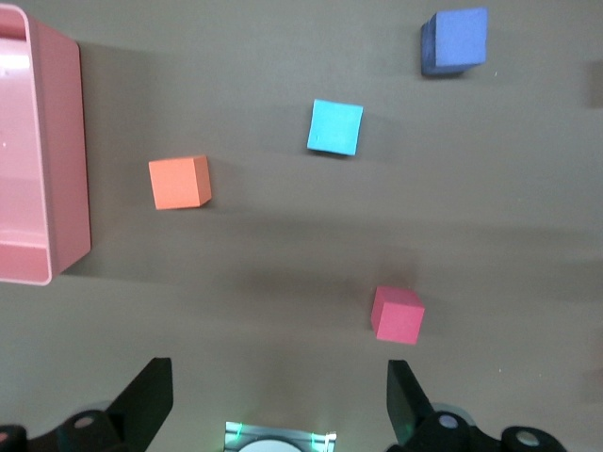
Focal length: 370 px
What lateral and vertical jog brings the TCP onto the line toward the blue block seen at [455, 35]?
Right by 18.5 centimetres, then up by 26.5 centimetres
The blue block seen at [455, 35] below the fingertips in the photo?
No
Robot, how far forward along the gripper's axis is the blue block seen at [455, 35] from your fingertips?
About 28.1 centimetres
